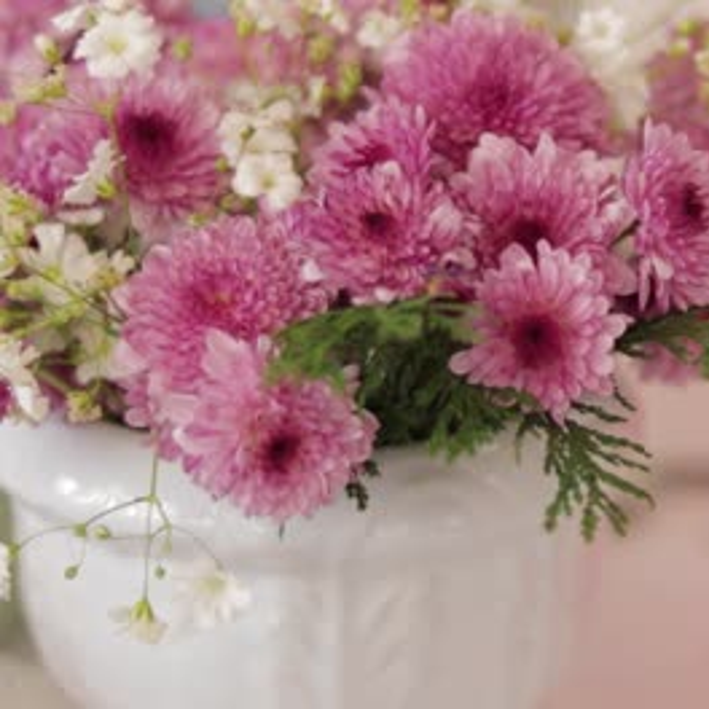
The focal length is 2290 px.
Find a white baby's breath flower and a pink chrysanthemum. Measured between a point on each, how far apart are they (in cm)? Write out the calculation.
White baby's breath flower: at (119, 44), depth ~ 63.0 cm
Pink chrysanthemum: at (498, 84), depth ~ 64.5 cm
Offset across the image ~ 10.4 cm
Depth offset = 64.5 - 63.0 = 1.5 cm
Distance = sqrt(offset across the image**2 + depth offset**2) = sqrt(10.4**2 + 1.5**2) = 10.5 cm
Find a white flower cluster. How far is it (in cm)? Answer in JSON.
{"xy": [192, 605], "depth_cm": 62.5}
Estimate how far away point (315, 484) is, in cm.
60.6
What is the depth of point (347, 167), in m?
0.623
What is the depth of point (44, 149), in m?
0.651
